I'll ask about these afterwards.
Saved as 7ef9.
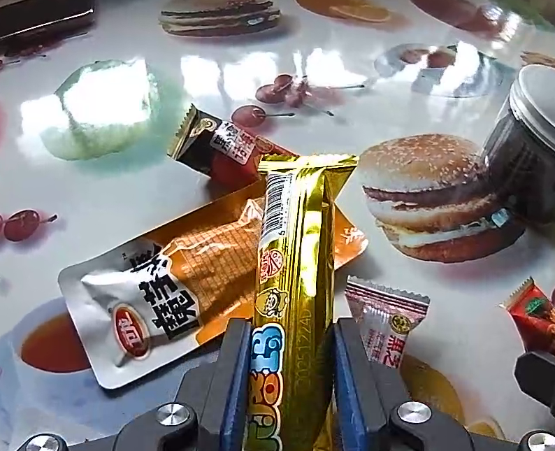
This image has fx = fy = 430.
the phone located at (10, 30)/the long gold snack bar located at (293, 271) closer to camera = The long gold snack bar
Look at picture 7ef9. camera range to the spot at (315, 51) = 0.275 meters
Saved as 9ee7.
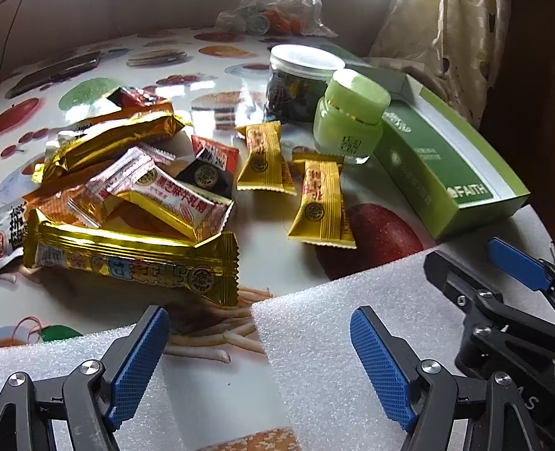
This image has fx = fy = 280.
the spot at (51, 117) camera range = 0.216 meters
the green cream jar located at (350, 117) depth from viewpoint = 0.186 meters
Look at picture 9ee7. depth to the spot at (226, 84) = 0.286 meters
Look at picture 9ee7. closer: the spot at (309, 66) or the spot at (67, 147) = The spot at (67, 147)
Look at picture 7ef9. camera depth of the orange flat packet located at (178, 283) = 0.161 meters
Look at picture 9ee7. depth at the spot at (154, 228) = 0.153 meters
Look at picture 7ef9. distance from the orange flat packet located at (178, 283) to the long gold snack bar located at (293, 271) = 0.060 meters
